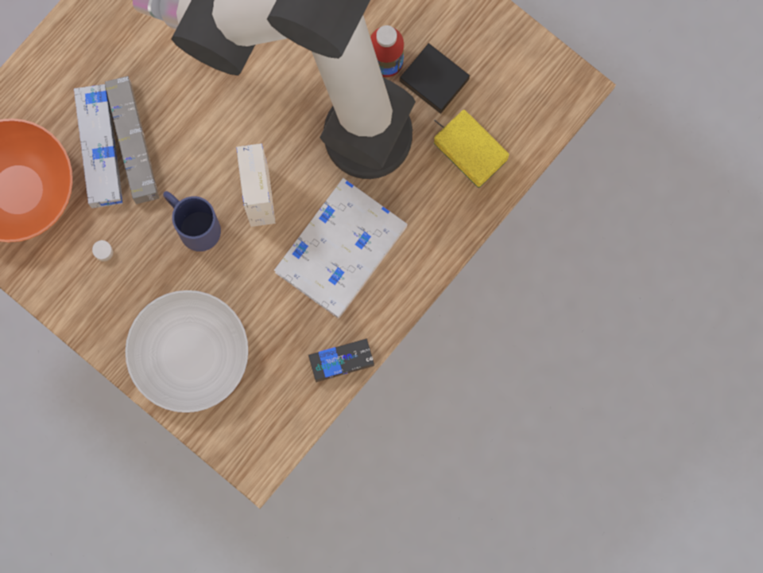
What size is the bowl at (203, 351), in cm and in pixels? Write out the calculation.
Real size ≈ 18.5 cm
Opposite edges: (125, 351), (247, 351)
Apparent size = 247 - 125 = 122 px
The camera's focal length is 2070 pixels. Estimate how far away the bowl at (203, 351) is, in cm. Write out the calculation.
Distance = focal length · real size / apparent size = 2070 · 18.5 / 122 = 313.9 cm
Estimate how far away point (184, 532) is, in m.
3.91
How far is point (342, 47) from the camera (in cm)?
258.4
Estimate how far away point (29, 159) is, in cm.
323.6
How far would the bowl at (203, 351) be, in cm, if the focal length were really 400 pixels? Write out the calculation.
Distance = focal length · real size / apparent size = 400 · 18.5 / 122 = 60.7 cm
